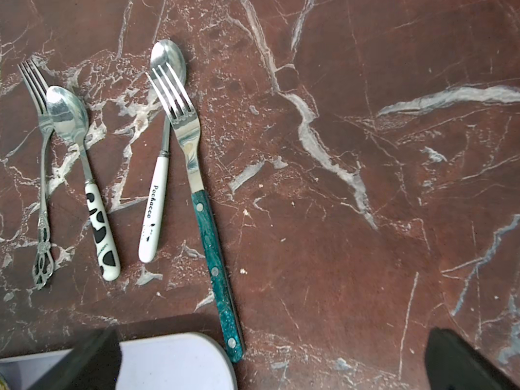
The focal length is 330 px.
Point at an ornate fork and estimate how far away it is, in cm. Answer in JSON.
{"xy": [42, 271], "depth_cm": 30.0}
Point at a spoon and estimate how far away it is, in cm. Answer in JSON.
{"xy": [64, 105], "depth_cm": 30.4}
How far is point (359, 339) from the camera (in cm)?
21.1
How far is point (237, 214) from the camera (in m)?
0.253
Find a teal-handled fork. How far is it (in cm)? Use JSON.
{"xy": [165, 81], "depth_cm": 28.0}
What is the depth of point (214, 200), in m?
0.262
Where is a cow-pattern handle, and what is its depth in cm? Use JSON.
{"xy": [107, 253], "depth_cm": 26.9}
